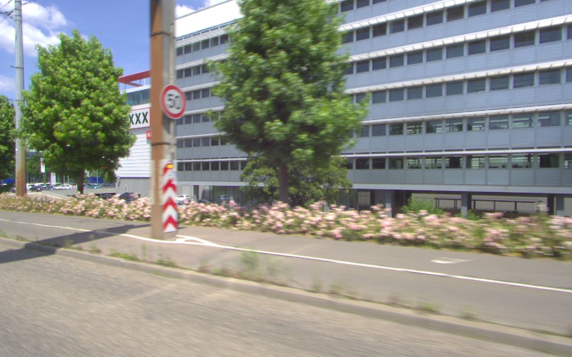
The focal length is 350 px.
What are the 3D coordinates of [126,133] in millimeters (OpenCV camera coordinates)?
(-7262, -1976, 15691)

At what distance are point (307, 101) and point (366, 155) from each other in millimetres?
29734

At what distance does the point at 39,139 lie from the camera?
13601 mm

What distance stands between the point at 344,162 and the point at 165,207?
783 inches

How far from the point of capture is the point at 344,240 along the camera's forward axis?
305 inches

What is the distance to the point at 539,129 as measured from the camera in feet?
99.8

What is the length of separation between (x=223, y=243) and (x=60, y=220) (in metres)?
7.69

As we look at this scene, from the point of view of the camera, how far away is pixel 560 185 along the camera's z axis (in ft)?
97.5

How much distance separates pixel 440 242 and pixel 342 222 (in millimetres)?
2113

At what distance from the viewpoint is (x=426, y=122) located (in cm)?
3508

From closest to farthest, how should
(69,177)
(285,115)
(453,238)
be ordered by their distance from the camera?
(453,238), (285,115), (69,177)

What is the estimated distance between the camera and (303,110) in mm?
8614

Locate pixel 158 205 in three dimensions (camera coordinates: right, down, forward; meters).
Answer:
(-2.92, 0.59, 7.88)

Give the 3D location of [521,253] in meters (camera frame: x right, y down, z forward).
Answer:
(4.11, 1.27, 6.23)

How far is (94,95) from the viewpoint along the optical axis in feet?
46.5

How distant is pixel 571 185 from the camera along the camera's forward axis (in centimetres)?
2935

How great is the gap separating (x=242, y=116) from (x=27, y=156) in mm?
16774

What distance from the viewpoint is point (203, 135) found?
49.3 metres

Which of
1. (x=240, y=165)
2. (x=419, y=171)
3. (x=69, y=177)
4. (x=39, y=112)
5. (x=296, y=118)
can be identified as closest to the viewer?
(x=296, y=118)

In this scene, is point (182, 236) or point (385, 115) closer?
point (182, 236)

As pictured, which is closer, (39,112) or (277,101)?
(277,101)

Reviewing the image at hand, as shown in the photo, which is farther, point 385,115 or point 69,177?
point 385,115

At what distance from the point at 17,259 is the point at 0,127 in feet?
66.1
